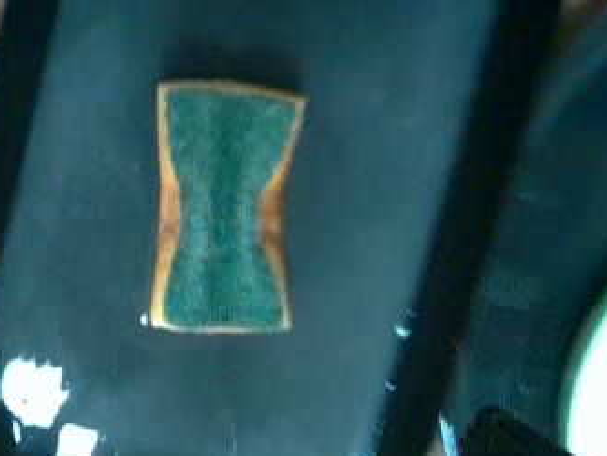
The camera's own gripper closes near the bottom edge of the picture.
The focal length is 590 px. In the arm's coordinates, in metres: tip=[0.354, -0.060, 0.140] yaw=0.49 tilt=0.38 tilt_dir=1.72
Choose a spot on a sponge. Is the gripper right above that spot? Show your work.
Sponge: pixel (228, 208)
Where the gripper would land: (194, 284)
Offset right in the picture ≈ 0.012 m
Offset up in the picture ≈ 0.027 m
Picture right, in the arm's axes = (cos(yaw), sin(yaw)) = (cos(0.49), sin(0.49)) = (0.882, 0.471)
Picture up, in the arm's axes = (-sin(yaw), cos(yaw)) = (-0.471, 0.882)
Move = offset right * picture right + offset up * picture up = 0.012 * (0.882, 0.471) + 0.027 * (-0.471, 0.882) = (-0.002, 0.029) m
Target = tip + move = (0.354, -0.060) + (-0.002, 0.029) = (0.352, -0.031) m
Length of the move = sqrt((-0.002)^2 + 0.029^2) = 0.029 m
Lined up (within 0.02 m)? 0.029 >= 0.02, so no
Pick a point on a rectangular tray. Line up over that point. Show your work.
Rectangular tray: pixel (383, 101)
Where the gripper would land: (194, 284)
Offset right in the picture ≈ 0.079 m
Offset up in the picture ≈ 0.071 m
Picture right, in the arm's axes = (cos(yaw), sin(yaw)) = (cos(0.49), sin(0.49)) = (0.882, 0.471)
Picture up, in the arm's axes = (-sin(yaw), cos(yaw)) = (-0.471, 0.882)
Move = offset right * picture right + offset up * picture up = 0.079 * (0.882, 0.471) + 0.071 * (-0.471, 0.882) = (0.036, 0.100) m
Target = tip + move = (0.354, -0.060) + (0.036, 0.100) = (0.390, 0.040) m
Length of the move = sqrt(0.036^2 + 0.100^2) = 0.106 m
Lined up already (within 0.02 m)? 0.106 >= 0.02, so no
